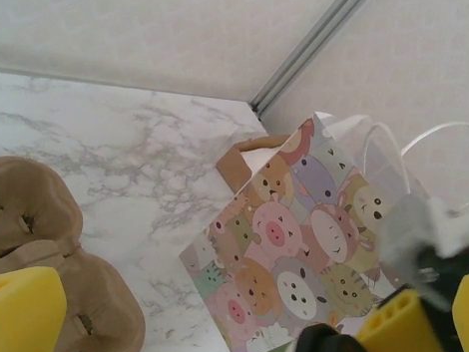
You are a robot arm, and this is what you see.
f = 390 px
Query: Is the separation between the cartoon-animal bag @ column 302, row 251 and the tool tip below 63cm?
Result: Yep.
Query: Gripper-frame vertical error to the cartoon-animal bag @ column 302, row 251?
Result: 17.7cm down.
